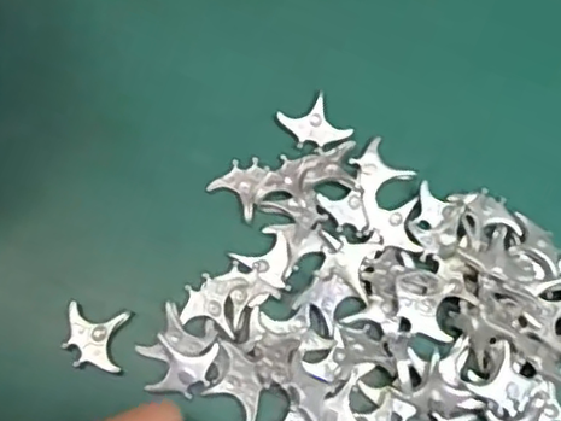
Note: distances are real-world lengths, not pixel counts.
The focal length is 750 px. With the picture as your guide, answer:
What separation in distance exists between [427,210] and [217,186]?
0.293 feet

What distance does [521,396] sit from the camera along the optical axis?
0.293m

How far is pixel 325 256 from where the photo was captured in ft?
1.021

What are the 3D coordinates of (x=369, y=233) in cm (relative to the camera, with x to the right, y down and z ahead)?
(3.7, 0.9, 31.3)

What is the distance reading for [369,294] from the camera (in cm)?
30.8

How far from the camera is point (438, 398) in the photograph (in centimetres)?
29.0

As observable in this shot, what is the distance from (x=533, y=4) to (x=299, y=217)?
0.527 feet

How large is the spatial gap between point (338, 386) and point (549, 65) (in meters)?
0.183

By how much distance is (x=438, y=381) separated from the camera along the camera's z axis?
289 mm

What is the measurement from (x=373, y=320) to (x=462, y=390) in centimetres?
4.3

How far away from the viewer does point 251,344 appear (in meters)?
0.300

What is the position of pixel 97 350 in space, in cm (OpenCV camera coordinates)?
(-7.3, 5.5, 30.2)

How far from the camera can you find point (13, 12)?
0.338 meters

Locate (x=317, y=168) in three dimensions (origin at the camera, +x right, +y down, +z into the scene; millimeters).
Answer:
(16, -18, 322)

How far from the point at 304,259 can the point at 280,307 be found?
0.022 metres

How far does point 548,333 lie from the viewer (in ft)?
0.966

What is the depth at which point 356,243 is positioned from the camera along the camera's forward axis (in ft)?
1.021
